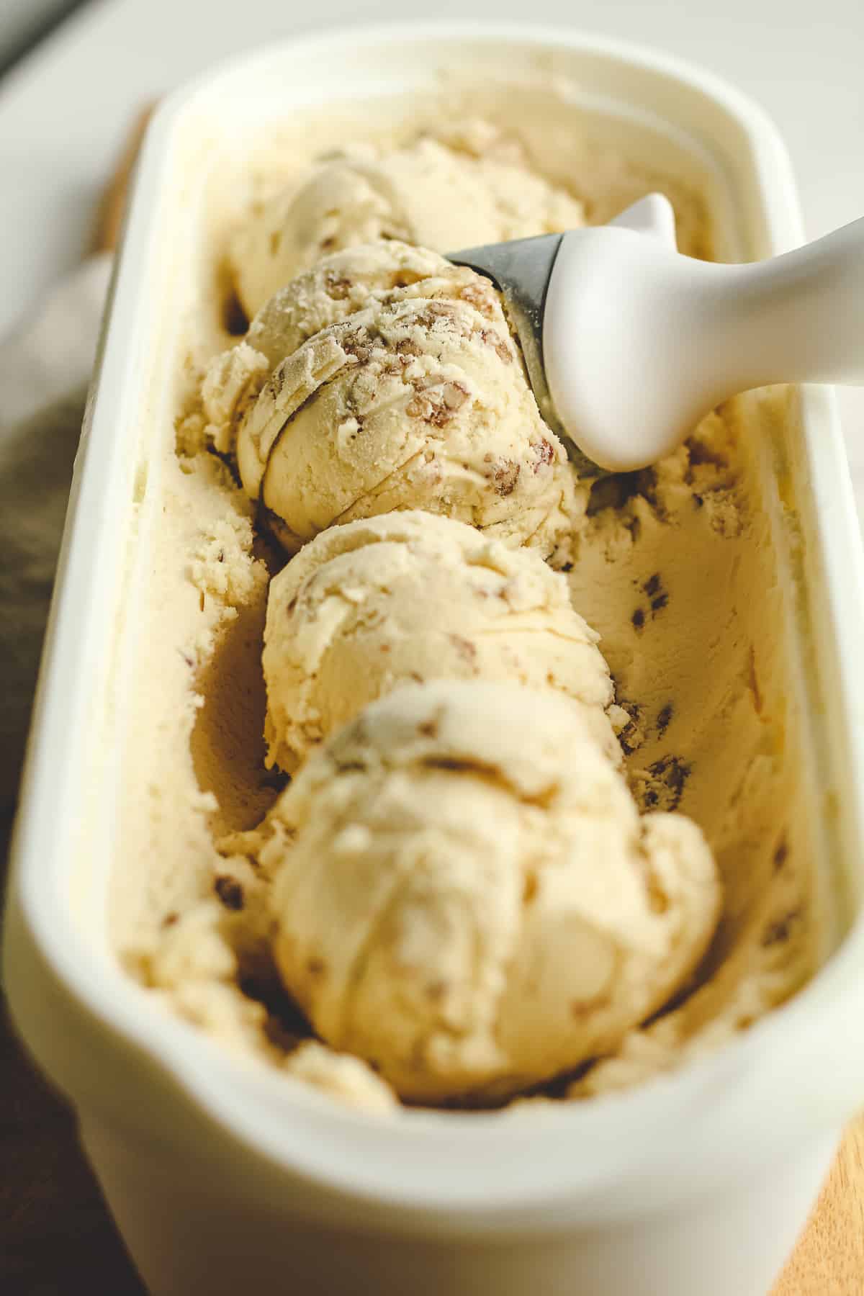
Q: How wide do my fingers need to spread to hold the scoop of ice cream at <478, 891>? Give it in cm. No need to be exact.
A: Close to 6 cm.
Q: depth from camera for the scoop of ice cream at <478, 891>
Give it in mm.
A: Close to 245 mm.
